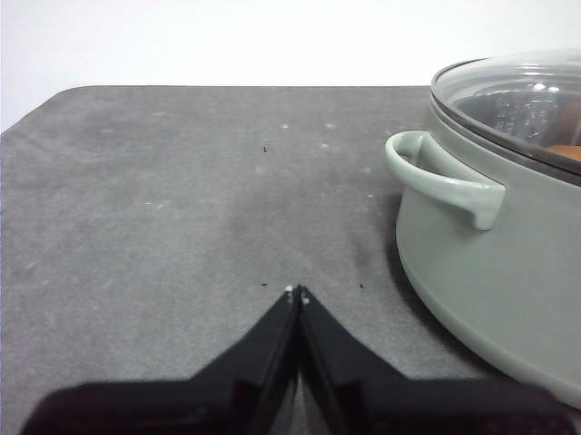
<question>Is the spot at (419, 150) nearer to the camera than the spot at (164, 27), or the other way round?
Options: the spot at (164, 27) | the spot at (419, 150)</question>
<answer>the spot at (419, 150)</answer>
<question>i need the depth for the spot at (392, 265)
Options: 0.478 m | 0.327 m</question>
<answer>0.327 m</answer>
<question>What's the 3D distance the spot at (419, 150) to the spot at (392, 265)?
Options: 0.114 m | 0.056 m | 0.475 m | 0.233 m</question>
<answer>0.114 m</answer>
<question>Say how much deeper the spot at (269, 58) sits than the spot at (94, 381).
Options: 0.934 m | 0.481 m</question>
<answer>0.481 m</answer>
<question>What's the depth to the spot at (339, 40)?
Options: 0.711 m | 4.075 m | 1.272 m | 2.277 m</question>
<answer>0.711 m</answer>
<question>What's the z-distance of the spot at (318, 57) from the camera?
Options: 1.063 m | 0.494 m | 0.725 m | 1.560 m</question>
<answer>0.725 m</answer>
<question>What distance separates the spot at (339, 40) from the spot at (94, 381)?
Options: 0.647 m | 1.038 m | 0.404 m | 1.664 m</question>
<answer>0.647 m</answer>
